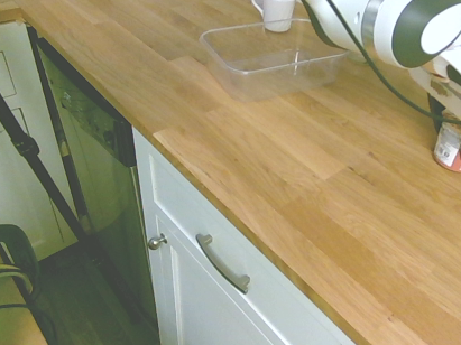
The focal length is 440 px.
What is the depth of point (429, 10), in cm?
45.2
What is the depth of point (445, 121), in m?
0.71
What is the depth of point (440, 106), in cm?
68.9
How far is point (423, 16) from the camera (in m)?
0.45
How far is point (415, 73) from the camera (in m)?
0.69
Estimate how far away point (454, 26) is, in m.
0.48
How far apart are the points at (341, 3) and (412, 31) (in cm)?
10.1
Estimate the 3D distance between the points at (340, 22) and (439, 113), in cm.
27.0
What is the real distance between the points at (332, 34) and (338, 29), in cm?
1.4
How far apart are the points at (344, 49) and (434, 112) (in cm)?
23.4
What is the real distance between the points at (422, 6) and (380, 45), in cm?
5.9
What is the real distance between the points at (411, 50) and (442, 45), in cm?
4.0
